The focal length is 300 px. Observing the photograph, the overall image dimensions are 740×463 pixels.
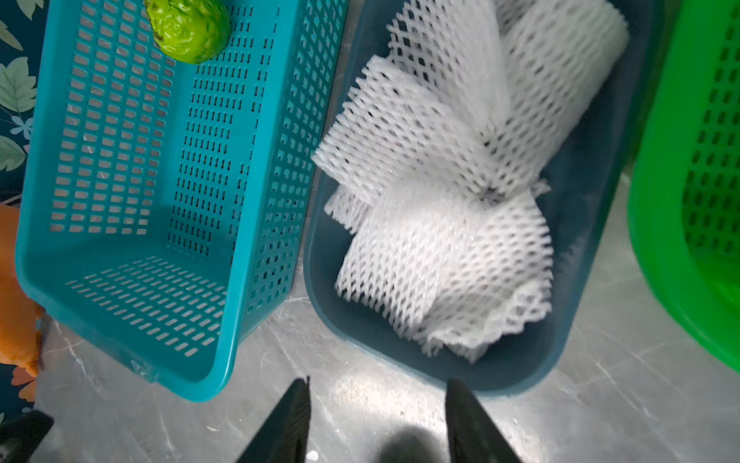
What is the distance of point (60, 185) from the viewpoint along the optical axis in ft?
0.93

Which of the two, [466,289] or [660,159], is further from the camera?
[466,289]

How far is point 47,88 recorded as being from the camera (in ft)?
0.86

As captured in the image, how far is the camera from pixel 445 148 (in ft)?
0.58

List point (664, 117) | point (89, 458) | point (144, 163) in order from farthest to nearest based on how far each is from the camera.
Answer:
point (89, 458), point (144, 163), point (664, 117)

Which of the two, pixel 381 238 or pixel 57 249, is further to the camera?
pixel 57 249

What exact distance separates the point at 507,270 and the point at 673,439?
5.86 inches

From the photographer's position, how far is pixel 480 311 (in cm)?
19.5

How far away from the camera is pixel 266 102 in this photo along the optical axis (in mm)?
176

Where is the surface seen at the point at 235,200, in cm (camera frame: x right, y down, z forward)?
(-14.5, -3.1, 31.9)

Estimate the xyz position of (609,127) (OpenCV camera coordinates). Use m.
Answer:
(0.126, -0.051, 0.155)

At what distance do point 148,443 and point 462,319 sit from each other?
42.2 cm

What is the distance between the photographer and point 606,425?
205mm

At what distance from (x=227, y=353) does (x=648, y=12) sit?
0.916ft

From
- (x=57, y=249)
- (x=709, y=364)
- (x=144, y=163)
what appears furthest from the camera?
(x=144, y=163)

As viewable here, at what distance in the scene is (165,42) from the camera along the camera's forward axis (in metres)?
0.28

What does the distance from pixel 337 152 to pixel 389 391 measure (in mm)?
193

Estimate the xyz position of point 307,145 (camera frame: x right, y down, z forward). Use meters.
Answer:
(-0.052, -0.068, 0.250)

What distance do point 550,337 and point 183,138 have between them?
0.40 meters

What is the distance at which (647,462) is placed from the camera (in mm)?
198

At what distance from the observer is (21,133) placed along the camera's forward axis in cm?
46.8

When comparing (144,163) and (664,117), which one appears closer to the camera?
(664,117)

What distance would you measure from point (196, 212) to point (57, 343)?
33.6 cm
